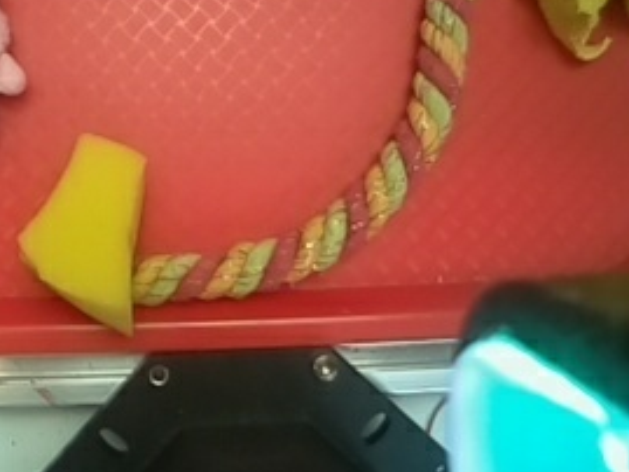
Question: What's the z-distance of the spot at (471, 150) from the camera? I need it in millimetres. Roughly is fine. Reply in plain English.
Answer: It's about 317 millimetres away.

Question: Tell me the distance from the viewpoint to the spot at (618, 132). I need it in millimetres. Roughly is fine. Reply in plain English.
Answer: The depth is 328 millimetres.

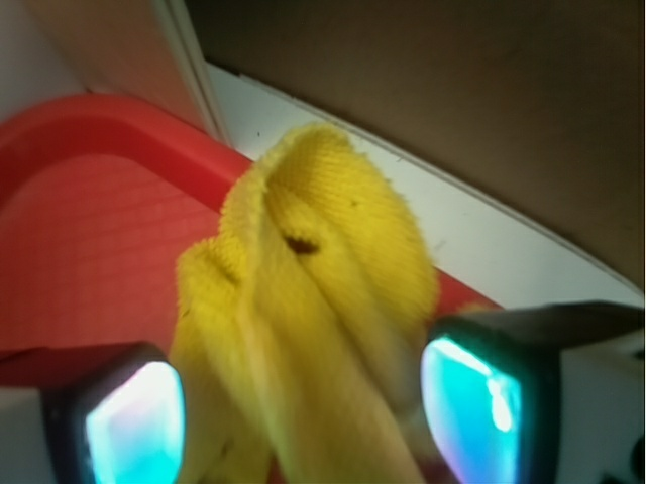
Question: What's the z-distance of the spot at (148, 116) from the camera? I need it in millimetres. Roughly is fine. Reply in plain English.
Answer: It's about 127 millimetres away.

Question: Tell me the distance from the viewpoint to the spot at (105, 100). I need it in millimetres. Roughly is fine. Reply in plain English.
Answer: The depth is 129 millimetres.

